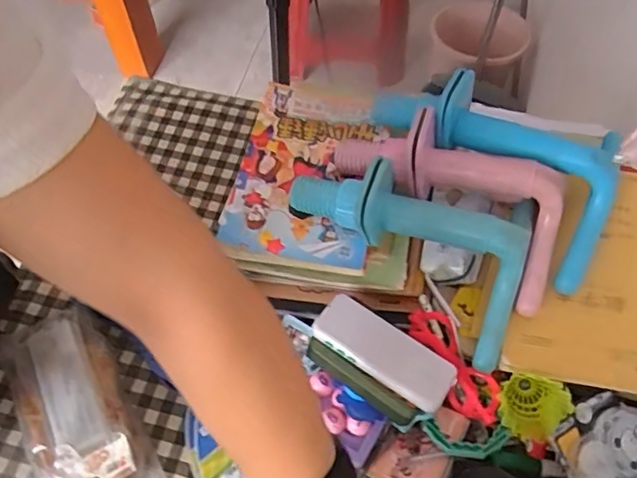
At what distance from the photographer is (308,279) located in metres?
0.555

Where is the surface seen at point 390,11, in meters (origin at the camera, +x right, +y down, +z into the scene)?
(0.198, -0.623, 1.547)

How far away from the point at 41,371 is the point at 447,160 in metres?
0.431

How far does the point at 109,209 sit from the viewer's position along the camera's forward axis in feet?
0.830

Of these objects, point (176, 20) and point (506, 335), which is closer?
point (506, 335)

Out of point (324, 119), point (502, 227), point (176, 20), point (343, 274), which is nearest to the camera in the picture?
point (502, 227)

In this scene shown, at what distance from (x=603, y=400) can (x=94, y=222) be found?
1.508 feet

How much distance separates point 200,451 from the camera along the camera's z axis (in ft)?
1.747

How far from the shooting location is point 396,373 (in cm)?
48.4

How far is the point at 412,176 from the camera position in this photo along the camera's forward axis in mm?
524

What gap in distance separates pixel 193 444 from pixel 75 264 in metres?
0.343

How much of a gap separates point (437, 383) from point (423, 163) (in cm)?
19.6

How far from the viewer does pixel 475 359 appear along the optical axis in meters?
0.502

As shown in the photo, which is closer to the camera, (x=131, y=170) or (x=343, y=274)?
(x=131, y=170)

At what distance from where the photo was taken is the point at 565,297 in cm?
52.1

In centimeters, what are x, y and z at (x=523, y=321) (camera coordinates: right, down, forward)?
(18.6, 7.4, 51.1)

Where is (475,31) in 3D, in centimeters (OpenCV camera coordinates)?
(40.7, -53.9, 146.3)

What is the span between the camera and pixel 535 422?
20.56 inches

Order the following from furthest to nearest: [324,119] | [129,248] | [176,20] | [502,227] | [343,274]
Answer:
[176,20] > [324,119] > [343,274] > [502,227] > [129,248]

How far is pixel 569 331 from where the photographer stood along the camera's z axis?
1.671 feet

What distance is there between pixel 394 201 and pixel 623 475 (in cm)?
30.0

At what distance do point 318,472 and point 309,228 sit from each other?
0.914 feet

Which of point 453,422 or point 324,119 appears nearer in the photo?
point 453,422
